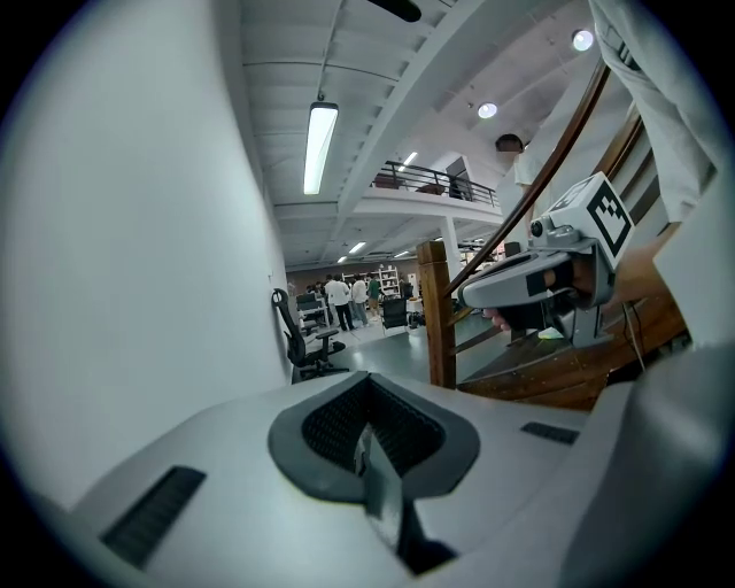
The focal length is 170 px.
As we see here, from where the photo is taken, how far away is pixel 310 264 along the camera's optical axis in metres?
5.432

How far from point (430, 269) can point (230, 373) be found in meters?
1.264

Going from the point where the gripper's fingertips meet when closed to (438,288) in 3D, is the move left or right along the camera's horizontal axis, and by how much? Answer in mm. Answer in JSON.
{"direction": "right", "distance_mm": 496}

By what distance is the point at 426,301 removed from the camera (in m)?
1.250

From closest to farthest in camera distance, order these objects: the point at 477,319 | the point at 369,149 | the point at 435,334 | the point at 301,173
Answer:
the point at 435,334 → the point at 369,149 → the point at 301,173 → the point at 477,319

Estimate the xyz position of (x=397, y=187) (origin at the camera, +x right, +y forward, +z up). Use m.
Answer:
(0.725, 3.536, 2.320)

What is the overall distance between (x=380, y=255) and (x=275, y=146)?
441.5 cm

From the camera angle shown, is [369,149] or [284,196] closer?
[369,149]

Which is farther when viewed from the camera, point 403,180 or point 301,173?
point 403,180

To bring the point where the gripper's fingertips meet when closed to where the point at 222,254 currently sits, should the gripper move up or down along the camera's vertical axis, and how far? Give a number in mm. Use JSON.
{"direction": "up", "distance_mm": 220}

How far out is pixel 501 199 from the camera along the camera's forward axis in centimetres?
176.1

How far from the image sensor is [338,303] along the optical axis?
16.962ft

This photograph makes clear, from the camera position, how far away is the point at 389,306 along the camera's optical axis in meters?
3.449

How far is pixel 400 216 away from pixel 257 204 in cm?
301.1

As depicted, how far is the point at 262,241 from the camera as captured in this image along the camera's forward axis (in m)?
1.587

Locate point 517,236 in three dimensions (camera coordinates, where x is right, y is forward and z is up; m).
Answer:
(1.855, 1.672, 0.671)

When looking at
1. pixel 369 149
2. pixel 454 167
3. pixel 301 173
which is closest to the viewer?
pixel 369 149

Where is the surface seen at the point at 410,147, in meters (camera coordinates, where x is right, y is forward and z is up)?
(1.050, 3.312, 3.355)

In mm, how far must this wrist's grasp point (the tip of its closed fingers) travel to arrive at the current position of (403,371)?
2064

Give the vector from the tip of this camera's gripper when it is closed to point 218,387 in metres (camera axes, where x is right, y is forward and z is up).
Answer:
(-0.498, 0.321, -0.271)

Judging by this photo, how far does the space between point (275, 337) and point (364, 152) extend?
218.5 cm

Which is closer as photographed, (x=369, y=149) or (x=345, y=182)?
(x=369, y=149)

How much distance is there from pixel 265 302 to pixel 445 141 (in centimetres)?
488.4

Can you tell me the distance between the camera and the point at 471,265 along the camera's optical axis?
90.2 cm

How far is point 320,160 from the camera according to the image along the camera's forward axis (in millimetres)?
1320

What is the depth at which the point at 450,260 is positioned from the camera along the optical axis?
152.10 inches

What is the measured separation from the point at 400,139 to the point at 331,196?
5.544 ft
